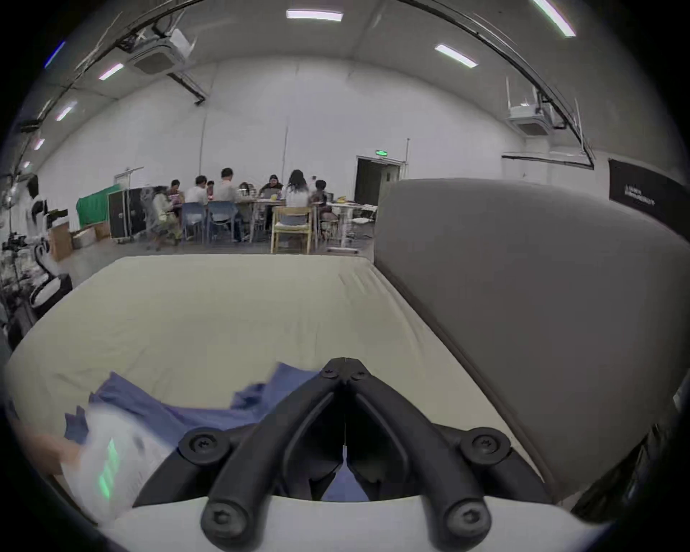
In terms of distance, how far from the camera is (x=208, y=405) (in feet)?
1.030

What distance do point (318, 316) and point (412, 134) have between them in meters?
6.951

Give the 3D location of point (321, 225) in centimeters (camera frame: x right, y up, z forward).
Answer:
(-47.1, 103.5, 405.7)

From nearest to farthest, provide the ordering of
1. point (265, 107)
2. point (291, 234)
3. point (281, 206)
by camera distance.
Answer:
point (281, 206) → point (291, 234) → point (265, 107)

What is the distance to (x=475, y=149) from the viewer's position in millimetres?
5825

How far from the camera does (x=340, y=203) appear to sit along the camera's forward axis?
3.116 m

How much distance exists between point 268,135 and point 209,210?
357.8 cm

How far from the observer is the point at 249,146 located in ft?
15.180

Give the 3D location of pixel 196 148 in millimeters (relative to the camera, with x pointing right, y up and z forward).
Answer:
(-4370, 3790, 4216)

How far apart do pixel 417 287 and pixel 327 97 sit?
643.2 cm

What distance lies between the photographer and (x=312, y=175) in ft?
17.530

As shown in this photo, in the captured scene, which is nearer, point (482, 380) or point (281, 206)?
point (482, 380)

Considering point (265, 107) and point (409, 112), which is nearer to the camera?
point (265, 107)

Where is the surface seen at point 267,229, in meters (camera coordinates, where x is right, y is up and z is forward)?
(-1.686, 1.029, 4.208)

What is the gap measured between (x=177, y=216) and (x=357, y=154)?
4973 mm

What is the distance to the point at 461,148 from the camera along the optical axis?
18.834 feet

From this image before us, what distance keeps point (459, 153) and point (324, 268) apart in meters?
7.701

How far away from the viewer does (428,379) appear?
1.486ft

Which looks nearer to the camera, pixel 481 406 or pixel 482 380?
pixel 481 406

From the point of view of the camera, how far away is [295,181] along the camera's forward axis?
2.621m

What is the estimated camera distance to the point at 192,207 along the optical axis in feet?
8.628

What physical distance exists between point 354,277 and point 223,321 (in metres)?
0.645

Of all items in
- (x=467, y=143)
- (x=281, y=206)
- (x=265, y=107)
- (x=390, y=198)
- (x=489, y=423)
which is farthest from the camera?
(x=467, y=143)
